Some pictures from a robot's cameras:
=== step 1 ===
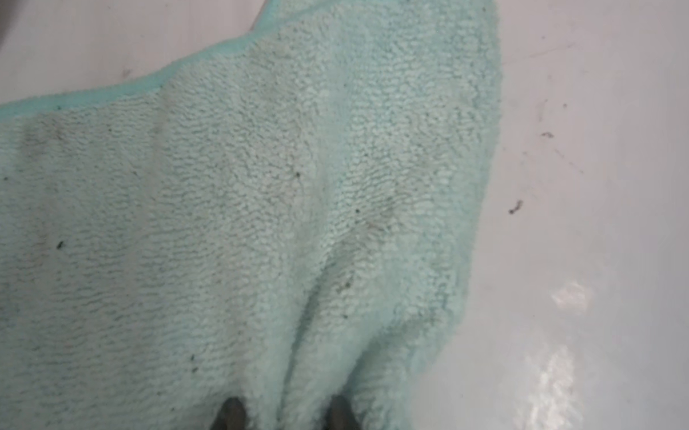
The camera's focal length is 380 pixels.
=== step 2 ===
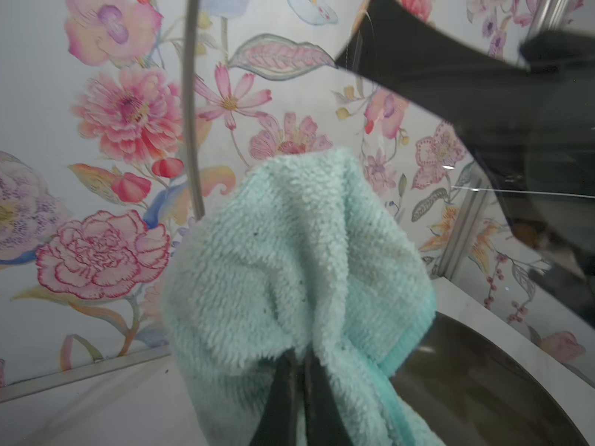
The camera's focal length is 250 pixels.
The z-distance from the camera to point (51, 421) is 31.6 centimetres.
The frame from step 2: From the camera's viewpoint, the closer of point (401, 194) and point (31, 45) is point (31, 45).
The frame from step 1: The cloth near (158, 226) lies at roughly 10.4 centimetres from the camera.
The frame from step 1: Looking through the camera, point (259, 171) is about 10.6 centimetres away.
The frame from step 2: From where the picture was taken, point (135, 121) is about 30.9 centimetres away.
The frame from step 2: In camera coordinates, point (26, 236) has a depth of 31.2 centimetres.
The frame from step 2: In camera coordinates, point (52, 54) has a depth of 25.7 centimetres.
